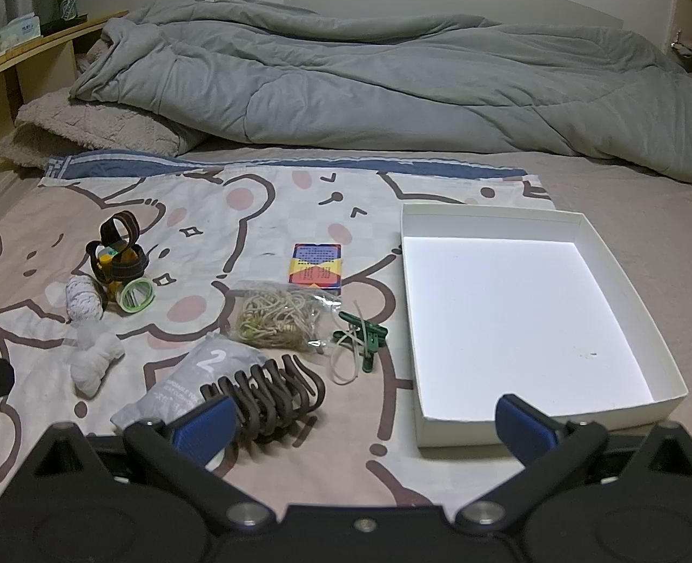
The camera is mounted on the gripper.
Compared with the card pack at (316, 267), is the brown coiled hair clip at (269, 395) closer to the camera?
yes

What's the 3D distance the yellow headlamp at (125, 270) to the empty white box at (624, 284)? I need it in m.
0.580 m

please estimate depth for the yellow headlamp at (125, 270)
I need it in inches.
15.9 in

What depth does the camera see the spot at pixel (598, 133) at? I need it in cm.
74.7 cm

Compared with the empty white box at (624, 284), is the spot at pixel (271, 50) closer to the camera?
no

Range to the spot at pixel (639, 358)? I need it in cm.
35.4 cm

